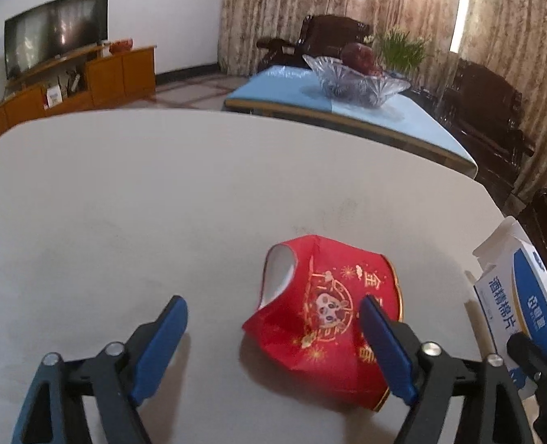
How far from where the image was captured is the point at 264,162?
265mm

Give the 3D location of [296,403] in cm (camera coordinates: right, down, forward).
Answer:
(1.2, 9.2, 10.2)

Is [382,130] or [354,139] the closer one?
[354,139]

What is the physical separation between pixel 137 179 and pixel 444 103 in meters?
2.007

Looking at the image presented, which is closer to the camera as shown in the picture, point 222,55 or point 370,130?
point 370,130

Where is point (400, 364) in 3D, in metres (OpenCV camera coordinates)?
(0.043, 0.048, 0.066)

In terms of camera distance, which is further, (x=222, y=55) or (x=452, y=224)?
(x=222, y=55)

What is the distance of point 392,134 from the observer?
43.6 centimetres

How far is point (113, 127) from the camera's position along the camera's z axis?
33.5 centimetres

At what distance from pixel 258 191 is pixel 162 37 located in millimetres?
3356

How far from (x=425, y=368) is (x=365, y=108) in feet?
1.919

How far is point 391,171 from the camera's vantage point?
0.287 meters

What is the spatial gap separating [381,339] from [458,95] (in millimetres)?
2069

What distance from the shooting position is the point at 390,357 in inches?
2.94

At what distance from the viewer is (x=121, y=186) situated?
0.719ft

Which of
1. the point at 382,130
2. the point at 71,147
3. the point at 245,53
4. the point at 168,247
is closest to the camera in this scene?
the point at 168,247

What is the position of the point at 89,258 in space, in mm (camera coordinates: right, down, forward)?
(-141, 26, 153)

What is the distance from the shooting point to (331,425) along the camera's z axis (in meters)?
0.093

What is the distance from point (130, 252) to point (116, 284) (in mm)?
29

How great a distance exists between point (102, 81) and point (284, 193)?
2666 mm

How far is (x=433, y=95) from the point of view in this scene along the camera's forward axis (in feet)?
4.853

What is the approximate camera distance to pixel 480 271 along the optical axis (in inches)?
6.99

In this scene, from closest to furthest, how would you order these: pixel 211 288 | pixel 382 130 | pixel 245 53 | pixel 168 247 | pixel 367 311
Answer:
pixel 367 311
pixel 211 288
pixel 168 247
pixel 382 130
pixel 245 53
